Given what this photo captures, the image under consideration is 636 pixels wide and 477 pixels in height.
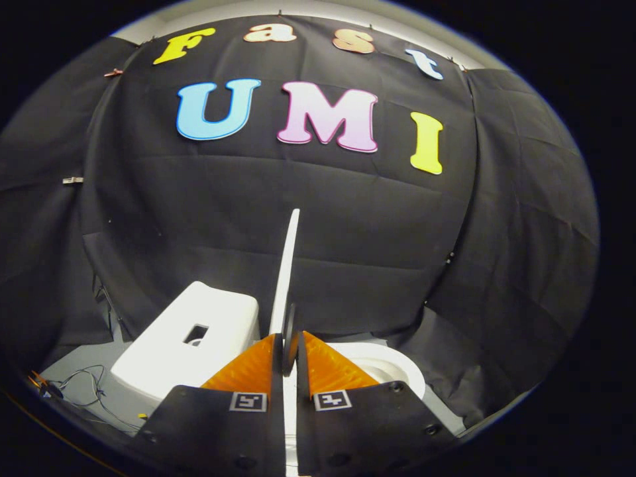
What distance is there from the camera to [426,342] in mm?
1043

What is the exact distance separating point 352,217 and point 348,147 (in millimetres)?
309

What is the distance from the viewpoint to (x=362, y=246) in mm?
875

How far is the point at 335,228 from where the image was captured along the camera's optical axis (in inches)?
32.69

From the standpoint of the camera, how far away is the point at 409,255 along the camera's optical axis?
0.92 meters

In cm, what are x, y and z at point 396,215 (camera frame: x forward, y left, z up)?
(83.7, -32.7, 10.8)

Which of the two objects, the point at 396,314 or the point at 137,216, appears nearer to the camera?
the point at 137,216

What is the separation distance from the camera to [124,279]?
73.7 centimetres

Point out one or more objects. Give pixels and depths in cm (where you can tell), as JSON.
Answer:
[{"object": "white toilet bowl", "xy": [389, 364], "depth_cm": 52.7}, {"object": "toilet lid", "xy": [286, 265]}, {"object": "white tank", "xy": [183, 344], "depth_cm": 29.1}]

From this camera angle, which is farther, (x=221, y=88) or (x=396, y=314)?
(x=396, y=314)

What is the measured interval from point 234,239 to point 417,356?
1346mm

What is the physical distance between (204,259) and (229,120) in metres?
0.66

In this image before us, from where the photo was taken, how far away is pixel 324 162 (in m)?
0.73

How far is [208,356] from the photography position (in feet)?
0.94

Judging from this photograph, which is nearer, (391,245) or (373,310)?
(391,245)

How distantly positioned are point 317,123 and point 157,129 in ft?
2.12

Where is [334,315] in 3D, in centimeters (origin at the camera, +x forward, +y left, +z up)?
(100.8, -9.4, -43.8)

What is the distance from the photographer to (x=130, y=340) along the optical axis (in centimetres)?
75.2
